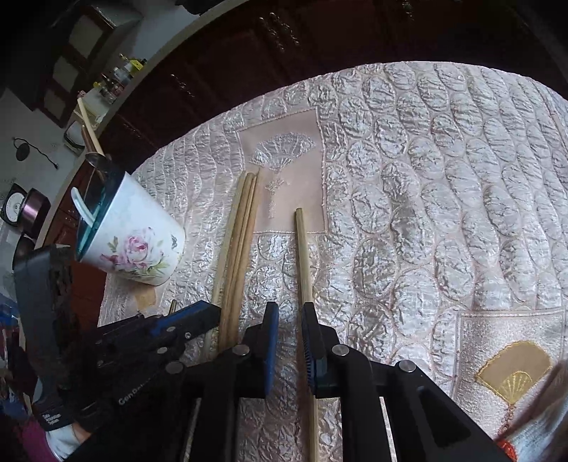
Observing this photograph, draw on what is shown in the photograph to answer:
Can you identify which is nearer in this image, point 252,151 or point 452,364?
point 452,364

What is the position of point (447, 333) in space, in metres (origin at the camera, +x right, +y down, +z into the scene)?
(0.095, 0.049, 0.098)

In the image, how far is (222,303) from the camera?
7.00 inches

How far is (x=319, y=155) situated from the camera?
192 mm

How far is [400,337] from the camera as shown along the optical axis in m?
0.111

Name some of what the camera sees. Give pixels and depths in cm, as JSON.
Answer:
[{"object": "cup", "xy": [131, 242], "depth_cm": 17.9}, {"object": "single chopstick", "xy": [304, 259], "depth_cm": 15.9}]

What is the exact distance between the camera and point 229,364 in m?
0.072

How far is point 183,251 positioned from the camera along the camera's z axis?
0.796 ft

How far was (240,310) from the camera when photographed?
0.170 meters

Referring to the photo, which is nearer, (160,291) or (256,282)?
(256,282)

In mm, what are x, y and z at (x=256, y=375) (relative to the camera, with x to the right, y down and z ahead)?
(-12, 46, 71)

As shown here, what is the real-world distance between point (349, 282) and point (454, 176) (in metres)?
0.122

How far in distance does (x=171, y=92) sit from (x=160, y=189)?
681mm

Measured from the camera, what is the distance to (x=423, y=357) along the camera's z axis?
0.099 meters

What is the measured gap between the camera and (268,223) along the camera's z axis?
0.630 ft

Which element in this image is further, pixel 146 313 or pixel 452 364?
pixel 146 313

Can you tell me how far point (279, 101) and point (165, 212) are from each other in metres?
0.187

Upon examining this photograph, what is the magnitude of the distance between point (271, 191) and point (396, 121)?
138mm
